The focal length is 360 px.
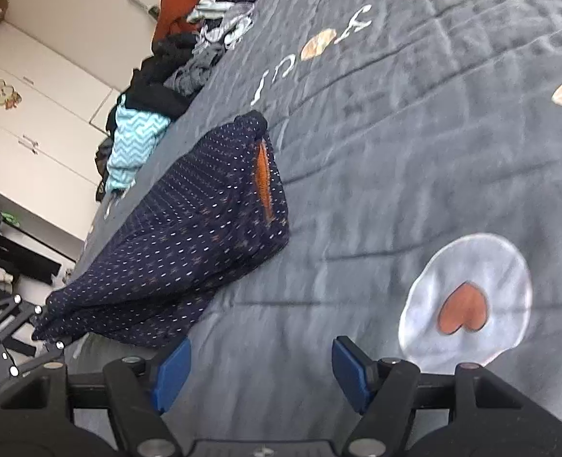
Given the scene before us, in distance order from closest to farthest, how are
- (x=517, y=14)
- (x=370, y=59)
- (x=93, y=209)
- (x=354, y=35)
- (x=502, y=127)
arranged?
(x=502, y=127)
(x=517, y=14)
(x=370, y=59)
(x=354, y=35)
(x=93, y=209)

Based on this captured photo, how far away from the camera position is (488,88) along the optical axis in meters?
0.18

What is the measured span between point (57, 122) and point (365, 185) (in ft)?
7.61

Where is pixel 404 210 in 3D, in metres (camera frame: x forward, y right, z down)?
(0.190, 0.068, -0.010)

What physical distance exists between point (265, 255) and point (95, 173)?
2.15m

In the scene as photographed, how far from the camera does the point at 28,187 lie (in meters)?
1.69

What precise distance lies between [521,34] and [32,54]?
8.910 feet

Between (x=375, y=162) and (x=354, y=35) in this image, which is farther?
(x=354, y=35)

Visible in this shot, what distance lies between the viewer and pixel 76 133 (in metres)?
1.98

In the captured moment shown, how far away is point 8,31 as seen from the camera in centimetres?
170.8

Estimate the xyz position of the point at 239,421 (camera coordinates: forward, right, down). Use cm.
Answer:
(18.8, -2.3, 11.2)

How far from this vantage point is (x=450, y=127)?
0.641 feet

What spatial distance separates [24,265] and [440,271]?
213.6 cm

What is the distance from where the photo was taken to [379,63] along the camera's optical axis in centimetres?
29.3

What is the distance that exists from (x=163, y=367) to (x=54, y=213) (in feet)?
6.93

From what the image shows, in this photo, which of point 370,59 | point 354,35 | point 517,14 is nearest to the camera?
point 517,14

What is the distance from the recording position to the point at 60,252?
6.474 ft

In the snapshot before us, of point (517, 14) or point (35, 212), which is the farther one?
point (35, 212)

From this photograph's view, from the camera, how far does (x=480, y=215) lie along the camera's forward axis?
152mm

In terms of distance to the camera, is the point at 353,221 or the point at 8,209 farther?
the point at 8,209

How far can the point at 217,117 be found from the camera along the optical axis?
540 mm

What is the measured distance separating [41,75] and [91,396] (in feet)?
8.54

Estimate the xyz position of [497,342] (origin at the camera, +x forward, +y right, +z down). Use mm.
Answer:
(118, 86, 43)
